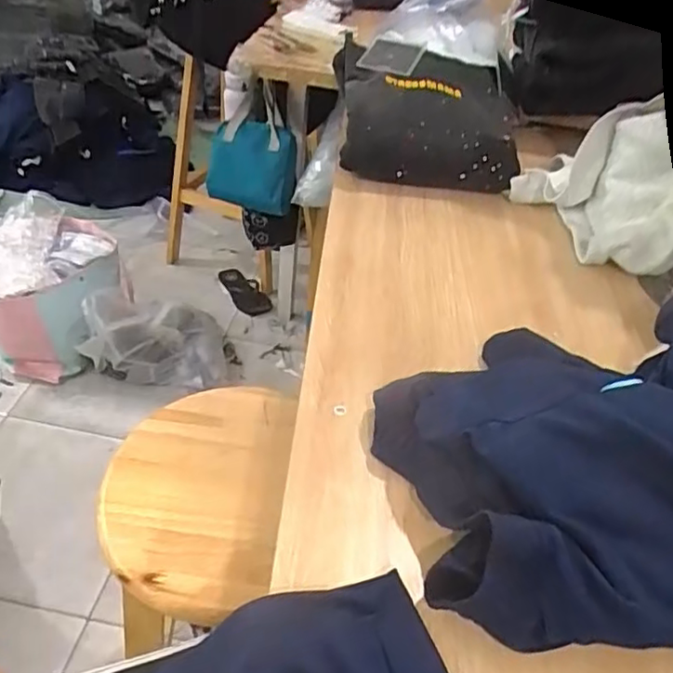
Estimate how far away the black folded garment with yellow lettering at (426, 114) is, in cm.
99.1
